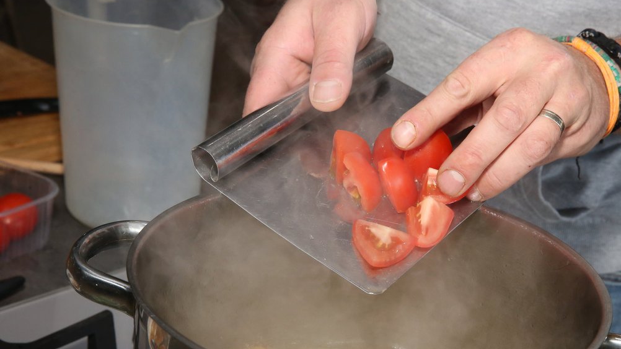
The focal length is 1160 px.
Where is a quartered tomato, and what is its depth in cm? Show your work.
Location: (380, 243)
Opposite edges: (351, 234), (409, 253)
Size in pixels = √((409 − 351)² + (253 − 234)²) = 61 px
True size ≈ 3.8 cm
Depth = focal length × true size ÷ size in pixels = 1160 × 3.8 ÷ 61 = 72.3 cm
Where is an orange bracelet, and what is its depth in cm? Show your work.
Location: (605, 75)
Opposite edges: (580, 38), (616, 121)
Size in pixels = √((616 − 580)² + (121 − 38)²) = 90 px
True size ≈ 6.3 cm
Depth = focal length × true size ÷ size in pixels = 1160 × 6.3 ÷ 90 = 81.2 cm
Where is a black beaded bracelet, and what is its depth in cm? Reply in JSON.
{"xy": [620, 62], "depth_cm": 80.1}
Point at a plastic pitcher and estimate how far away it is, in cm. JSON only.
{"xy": [131, 93], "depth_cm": 97.4}
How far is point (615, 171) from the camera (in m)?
0.987
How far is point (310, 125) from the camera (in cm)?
78.6
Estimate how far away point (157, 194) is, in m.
1.032
